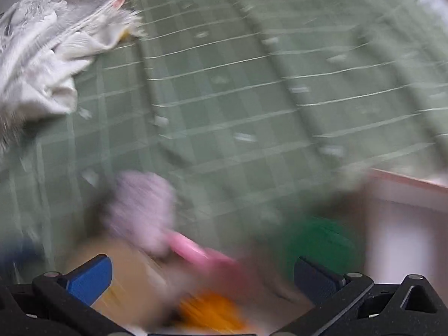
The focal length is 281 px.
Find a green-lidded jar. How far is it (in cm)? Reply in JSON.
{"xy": [318, 242], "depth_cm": 22.9}
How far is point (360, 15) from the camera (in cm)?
42.7
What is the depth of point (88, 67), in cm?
39.3
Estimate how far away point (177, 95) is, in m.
0.371
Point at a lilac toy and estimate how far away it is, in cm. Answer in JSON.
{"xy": [141, 212], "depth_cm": 29.4}
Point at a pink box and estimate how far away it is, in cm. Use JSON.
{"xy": [424, 222], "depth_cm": 29.7}
